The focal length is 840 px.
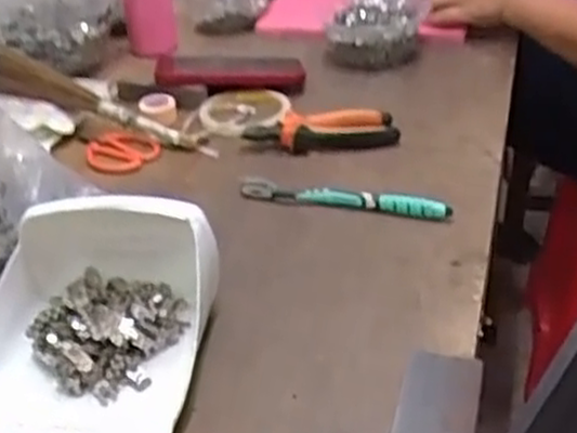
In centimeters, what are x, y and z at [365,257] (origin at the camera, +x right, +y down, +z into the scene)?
(6.1, 3.3, 67.4)

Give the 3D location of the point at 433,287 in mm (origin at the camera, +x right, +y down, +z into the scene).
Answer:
(111, 54, 644)

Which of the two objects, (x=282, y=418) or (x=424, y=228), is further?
(x=424, y=228)

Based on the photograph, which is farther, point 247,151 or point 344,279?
point 247,151

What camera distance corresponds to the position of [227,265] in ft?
2.196

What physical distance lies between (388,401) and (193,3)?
743 millimetres

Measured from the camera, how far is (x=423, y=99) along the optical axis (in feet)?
3.030

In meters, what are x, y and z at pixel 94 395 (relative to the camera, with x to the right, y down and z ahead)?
(-0.126, 0.117, 0.539)

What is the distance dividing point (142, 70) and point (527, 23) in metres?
0.480

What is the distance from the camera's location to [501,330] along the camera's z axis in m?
1.636

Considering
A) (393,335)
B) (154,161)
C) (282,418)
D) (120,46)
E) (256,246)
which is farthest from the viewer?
(120,46)

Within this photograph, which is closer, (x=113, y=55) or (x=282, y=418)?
(x=282, y=418)

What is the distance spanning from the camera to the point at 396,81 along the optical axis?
0.966 m

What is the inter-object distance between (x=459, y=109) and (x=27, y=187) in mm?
458

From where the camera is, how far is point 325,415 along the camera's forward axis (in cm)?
53.0

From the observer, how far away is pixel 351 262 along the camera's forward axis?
2.191ft

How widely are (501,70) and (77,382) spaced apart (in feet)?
2.061

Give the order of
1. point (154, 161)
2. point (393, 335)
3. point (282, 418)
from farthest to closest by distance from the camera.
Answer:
point (154, 161), point (393, 335), point (282, 418)

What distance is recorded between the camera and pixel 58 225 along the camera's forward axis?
0.632m

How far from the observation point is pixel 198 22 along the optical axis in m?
1.133

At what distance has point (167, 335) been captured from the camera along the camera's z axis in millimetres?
579

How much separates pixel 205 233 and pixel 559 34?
23.74 inches

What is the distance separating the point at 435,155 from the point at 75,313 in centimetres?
39.0
